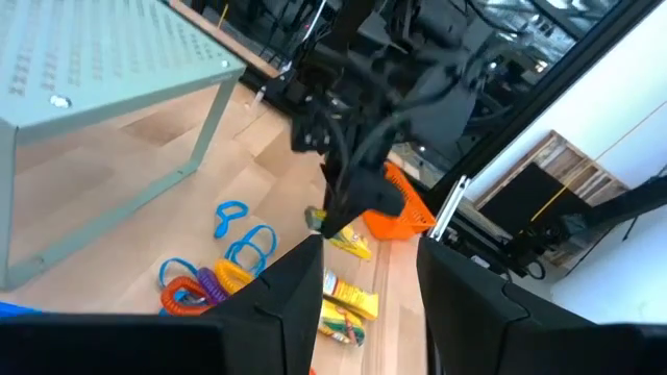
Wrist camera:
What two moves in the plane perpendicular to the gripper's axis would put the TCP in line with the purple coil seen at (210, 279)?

0.130 m to the left, 0.130 m down.

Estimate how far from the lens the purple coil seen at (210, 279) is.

About 0.316 m.

